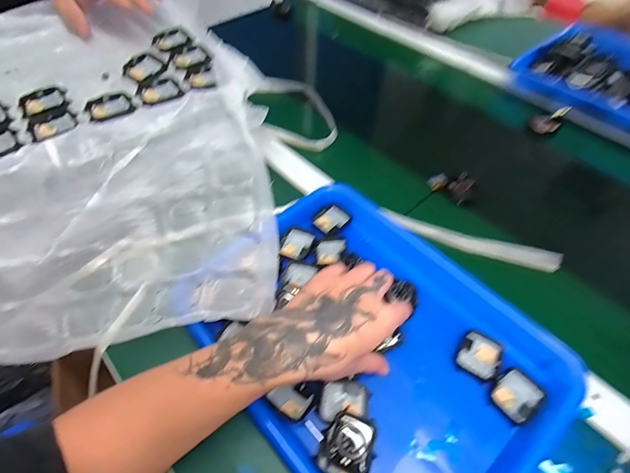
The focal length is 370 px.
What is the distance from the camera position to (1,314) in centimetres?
36.8

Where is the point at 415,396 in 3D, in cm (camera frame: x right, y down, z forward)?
(9.2, 14.8, 34.0)

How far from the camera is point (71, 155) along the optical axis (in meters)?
0.33

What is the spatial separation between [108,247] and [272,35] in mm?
672

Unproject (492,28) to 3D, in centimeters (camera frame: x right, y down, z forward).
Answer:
(37.2, -43.7, 79.7)

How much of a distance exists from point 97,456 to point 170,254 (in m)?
0.20

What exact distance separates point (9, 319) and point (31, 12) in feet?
1.33

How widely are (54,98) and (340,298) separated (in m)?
0.36

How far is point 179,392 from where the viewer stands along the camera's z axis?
0.867 feet

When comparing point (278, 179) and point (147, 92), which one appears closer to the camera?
point (147, 92)

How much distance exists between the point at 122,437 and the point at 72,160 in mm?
247

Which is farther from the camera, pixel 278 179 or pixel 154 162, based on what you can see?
pixel 278 179

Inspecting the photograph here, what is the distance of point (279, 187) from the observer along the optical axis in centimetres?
52.2

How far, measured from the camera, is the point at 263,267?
14.68 inches

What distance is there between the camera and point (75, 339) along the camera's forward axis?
37.3 centimetres

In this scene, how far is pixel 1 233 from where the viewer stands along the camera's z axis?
1.073 feet

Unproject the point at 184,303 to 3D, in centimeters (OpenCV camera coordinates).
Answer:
(-13.2, 6.7, 36.1)

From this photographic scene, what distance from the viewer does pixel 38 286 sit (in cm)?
37.7

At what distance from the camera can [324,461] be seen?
11.70 inches

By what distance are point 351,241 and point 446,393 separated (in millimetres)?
184

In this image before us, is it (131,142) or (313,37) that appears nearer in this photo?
(131,142)

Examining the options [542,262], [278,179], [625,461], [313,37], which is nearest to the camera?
[625,461]

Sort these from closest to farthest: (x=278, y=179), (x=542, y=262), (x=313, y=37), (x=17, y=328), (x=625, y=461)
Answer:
(x=625, y=461)
(x=17, y=328)
(x=542, y=262)
(x=278, y=179)
(x=313, y=37)
